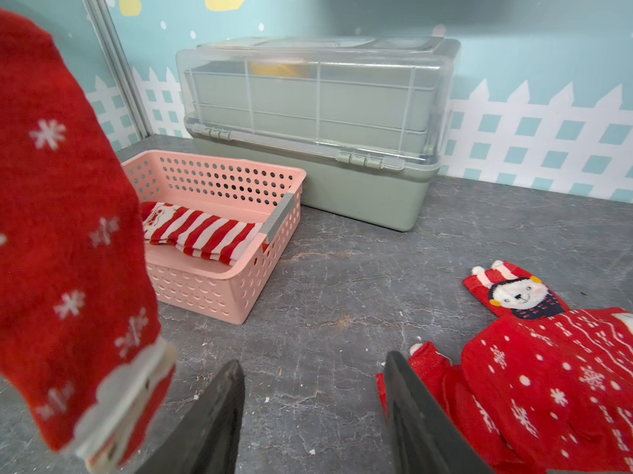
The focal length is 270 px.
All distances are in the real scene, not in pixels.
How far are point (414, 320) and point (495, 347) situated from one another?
7.9 centimetres

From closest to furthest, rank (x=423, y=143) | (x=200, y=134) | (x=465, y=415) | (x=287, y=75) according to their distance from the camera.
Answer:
(x=465, y=415)
(x=423, y=143)
(x=287, y=75)
(x=200, y=134)

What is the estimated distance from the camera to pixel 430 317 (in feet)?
0.992

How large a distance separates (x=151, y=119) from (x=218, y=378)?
0.925 meters

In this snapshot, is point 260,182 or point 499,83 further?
point 499,83

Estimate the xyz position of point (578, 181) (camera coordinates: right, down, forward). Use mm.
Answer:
(495, -98, 512)

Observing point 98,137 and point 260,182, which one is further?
point 260,182

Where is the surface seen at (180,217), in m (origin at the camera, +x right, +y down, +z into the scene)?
(-0.214, -0.030, 0.409)

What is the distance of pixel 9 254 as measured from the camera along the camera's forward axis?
0.092 meters

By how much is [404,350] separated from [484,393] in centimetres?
7.6

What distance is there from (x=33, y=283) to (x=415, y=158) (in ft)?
1.132

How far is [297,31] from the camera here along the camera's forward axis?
53.0 centimetres

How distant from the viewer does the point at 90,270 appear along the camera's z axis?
112mm

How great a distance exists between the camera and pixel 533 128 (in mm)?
488

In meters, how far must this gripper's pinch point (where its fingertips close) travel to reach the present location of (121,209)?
0.112

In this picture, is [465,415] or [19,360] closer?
[19,360]

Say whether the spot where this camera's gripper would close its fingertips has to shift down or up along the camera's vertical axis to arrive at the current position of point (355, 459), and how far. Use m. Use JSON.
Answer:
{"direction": "down", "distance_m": 0.112}

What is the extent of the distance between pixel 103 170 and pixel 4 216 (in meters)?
0.037

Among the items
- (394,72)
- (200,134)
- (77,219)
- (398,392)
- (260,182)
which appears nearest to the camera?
(398,392)

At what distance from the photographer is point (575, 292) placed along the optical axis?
0.329m

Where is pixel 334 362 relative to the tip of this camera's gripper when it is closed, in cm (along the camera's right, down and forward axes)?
(1.9, 6.7, 16.8)

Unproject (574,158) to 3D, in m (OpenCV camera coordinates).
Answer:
(0.471, -0.135, 0.494)

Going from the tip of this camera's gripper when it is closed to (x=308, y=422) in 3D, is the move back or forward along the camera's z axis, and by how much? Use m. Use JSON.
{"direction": "forward", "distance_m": 0.131}

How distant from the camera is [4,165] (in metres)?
0.090

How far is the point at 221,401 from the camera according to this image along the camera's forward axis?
3.00 inches

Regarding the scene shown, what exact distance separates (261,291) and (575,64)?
589 millimetres

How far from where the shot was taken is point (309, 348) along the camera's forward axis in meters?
0.275
